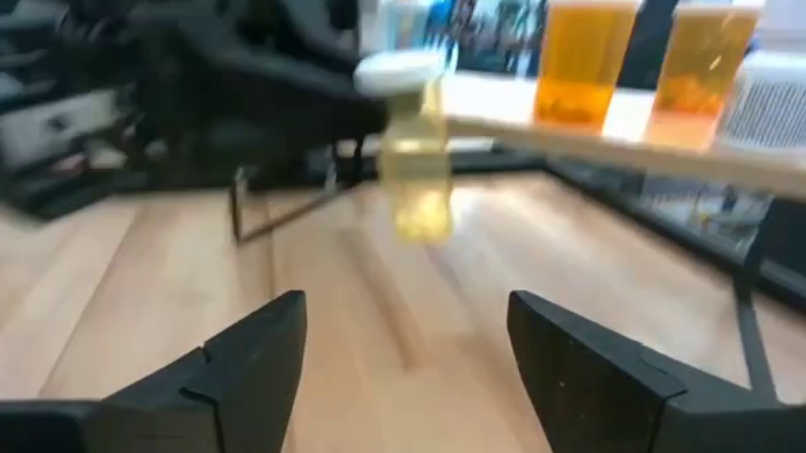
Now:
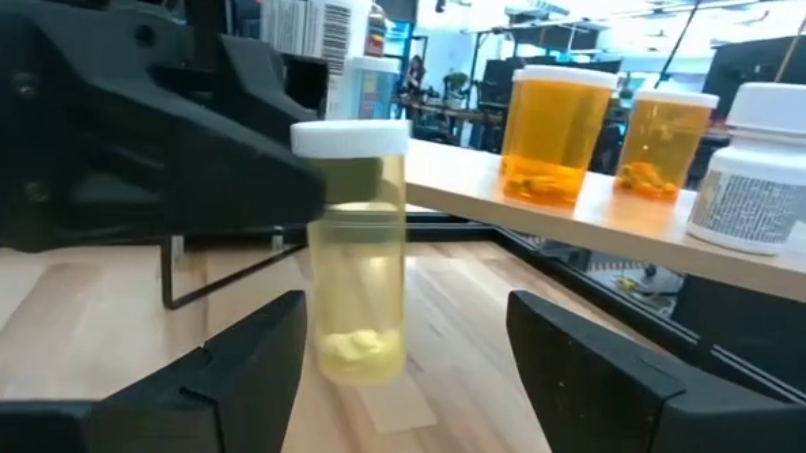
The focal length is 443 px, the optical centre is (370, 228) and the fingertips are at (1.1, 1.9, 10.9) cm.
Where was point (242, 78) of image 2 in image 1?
[302, 30]
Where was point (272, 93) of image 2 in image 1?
[327, 41]
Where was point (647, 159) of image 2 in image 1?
[690, 72]
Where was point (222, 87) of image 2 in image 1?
[282, 34]
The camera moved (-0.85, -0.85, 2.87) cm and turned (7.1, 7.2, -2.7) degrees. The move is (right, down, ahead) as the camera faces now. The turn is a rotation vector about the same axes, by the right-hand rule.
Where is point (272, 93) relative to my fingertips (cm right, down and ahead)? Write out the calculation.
In image 1: (327, 41)
Lens distortion: small
With the camera's turn undone = (327, 41) rotated by (-7.1, -7.2, 2.7) degrees = (280, 97)
Disparity in x = 280 − 272 = 8 px, too small to triangulate
Depth ≈ 14.8 cm
Right of the camera = (x − centre x) × depth / focal length = (272 − 370) × 14.8 / 443 = -3.3 cm
Down from the camera = (y − centre y) × depth / focal length = (93 − 228) × 14.8 / 443 = -4.5 cm
Offset = (right, down, depth) − fingertips = (-3.3, -4.5, 14.8) − (1.1, 1.9, 10.9) = (-4.4, -6.4, 3.9) cm
Between the fingers? no
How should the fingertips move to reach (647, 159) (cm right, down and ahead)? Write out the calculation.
In image 1: (690, 72)
Lens distortion: small
With the camera's turn undone = (690, 72) rotated by (-7.1, -7.2, 2.7) degrees = (609, 153)
Disparity in x = 609 − 647 = -38 px
Pixels from centre = 609 − 370 = 239 px
Depth = (focal length × move right − pixels from centre × move ahead) / disparity = (443 × (-0.85) − 239 × 2.87) / (-38) = (-376.55 − 685.93) / (-38) = -1062.48 / (-38) = 28.0 cm
Right of the camera ≈ 17.8 cm
Down from the camera ≈ -4.4 cm
Offset = (right, down, depth) − fingertips = (17.8, -4.4, 28.0) − (1.1, 1.9, 10.9) = (16.7, -6.3, 17.1) cm
Between the fingers? no
